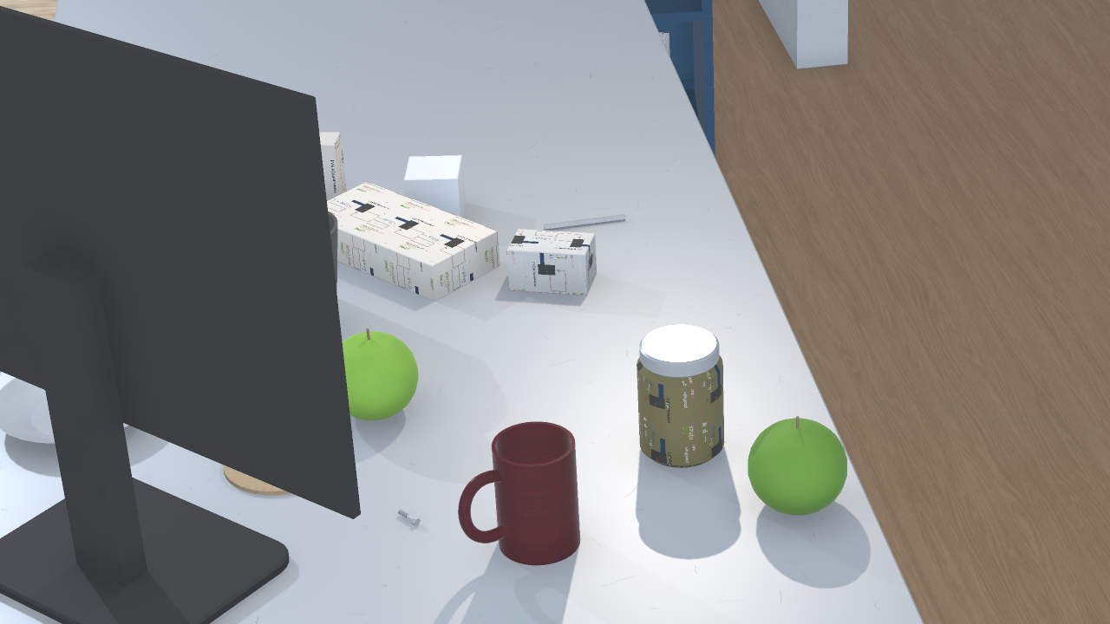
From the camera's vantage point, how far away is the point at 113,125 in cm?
163.3

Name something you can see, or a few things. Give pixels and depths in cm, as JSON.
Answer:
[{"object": "box", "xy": [551, 262], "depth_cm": 221.8}, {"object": "jar", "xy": [680, 396], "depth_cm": 191.6}]

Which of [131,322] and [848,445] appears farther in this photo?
[848,445]

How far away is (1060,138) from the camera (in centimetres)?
406.6

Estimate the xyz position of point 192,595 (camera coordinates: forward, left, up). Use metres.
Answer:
(1.815, 0.282, -0.221)

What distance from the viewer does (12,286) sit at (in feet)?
5.90

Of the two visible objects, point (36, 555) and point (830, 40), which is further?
point (830, 40)

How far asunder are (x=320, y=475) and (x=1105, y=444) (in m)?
1.81

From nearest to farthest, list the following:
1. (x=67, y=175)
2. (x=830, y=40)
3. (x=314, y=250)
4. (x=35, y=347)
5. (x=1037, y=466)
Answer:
(x=314, y=250)
(x=67, y=175)
(x=35, y=347)
(x=1037, y=466)
(x=830, y=40)

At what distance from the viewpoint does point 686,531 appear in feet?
6.15

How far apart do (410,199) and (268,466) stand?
2.266ft

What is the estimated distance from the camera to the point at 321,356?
5.238 feet

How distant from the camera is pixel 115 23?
9.520 feet

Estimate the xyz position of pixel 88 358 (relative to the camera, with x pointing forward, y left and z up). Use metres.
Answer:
(1.732, 0.346, -0.034)

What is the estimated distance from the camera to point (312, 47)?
2803 mm

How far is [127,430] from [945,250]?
1959mm

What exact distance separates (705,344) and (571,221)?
453 mm

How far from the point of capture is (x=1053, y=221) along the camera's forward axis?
12.448 feet
